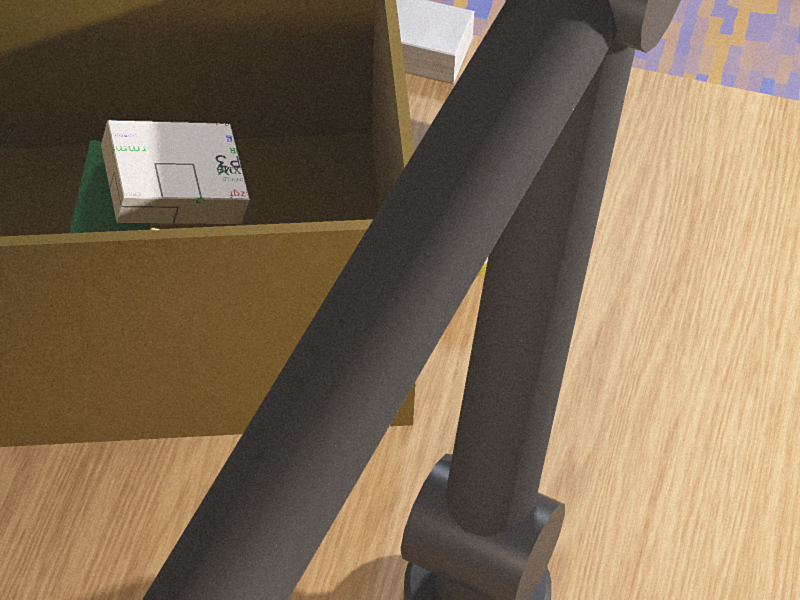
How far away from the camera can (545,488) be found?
1567 millimetres

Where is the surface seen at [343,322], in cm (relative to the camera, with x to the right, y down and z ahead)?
(-2.7, 1.1, 103.4)

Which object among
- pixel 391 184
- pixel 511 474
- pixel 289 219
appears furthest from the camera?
pixel 289 219

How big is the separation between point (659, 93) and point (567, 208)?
2.075ft

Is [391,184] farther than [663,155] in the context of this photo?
No

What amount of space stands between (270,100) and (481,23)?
1.276m

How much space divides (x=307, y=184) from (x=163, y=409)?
0.268 meters

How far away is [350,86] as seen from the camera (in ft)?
5.696

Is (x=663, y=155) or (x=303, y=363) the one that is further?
(x=663, y=155)

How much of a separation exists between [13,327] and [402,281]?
507mm

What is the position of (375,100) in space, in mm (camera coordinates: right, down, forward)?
(-19, -156, 1713)

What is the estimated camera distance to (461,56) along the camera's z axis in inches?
71.87

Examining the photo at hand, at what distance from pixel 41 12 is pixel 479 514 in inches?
21.50

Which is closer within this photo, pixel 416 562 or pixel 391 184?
pixel 416 562

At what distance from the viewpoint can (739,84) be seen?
2918 millimetres

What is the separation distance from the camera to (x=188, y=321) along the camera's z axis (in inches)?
58.43

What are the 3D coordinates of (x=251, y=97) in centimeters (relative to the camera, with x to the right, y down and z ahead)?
(-11.8, -16.1, 173.6)

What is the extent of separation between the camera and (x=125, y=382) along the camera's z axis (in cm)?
153.1

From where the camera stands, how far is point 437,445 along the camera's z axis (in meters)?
1.588

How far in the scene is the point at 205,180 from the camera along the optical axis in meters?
1.549

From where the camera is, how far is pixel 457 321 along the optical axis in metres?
1.662

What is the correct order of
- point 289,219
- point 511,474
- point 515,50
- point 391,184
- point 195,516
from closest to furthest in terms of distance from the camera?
1. point 195,516
2. point 515,50
3. point 511,474
4. point 391,184
5. point 289,219

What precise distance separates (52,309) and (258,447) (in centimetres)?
48.2
